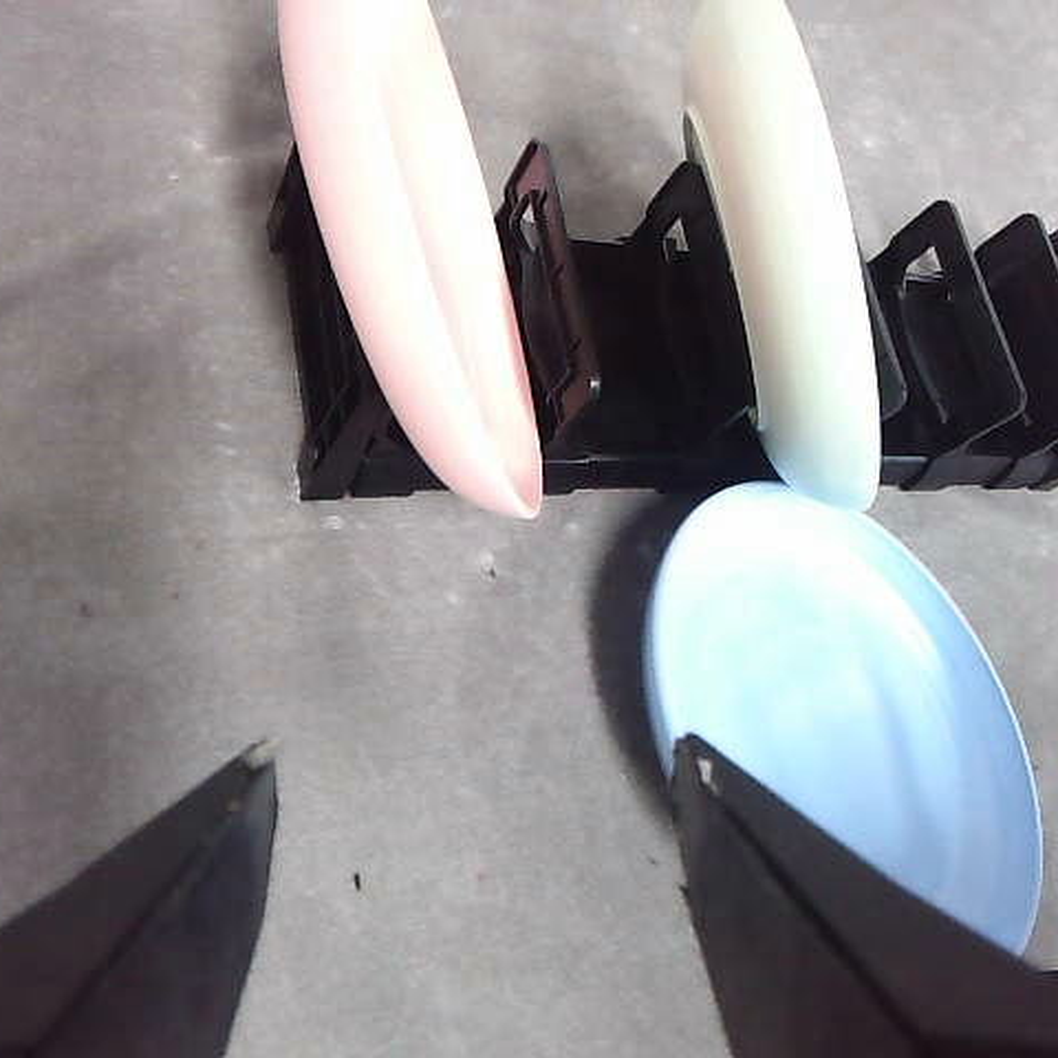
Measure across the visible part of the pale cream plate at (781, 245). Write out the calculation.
True size ≈ 3.9 cm
Edge pixels: (732, 267), (854, 238)
Size in the image = √((854 - 732)² + (267 - 238)²) = 125 px
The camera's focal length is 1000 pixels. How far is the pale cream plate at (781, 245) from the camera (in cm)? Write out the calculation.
Depth = focal length × true size / size in the image = 1000 × 3.9 / 125 = 31.2 cm
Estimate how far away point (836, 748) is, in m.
0.413
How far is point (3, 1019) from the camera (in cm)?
7.0
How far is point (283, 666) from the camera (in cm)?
34.1
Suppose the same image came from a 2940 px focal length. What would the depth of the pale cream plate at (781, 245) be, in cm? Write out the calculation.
Depth = focal length × true size / size in the image = 2940 × 3.9 / 125 = 91.7 cm
